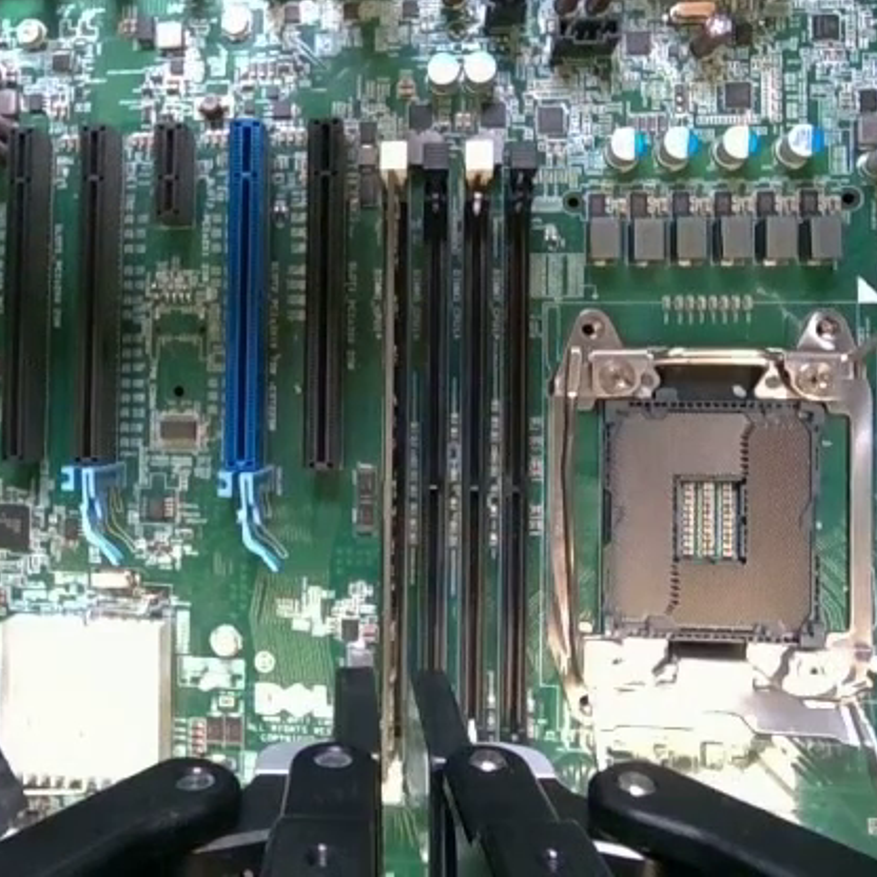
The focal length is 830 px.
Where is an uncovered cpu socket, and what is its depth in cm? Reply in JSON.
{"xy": [732, 445], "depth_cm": 20.4}
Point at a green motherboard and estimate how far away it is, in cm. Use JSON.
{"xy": [287, 572], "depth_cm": 21.8}
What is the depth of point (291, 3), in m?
0.223
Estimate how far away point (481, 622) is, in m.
0.209
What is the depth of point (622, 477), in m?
0.207
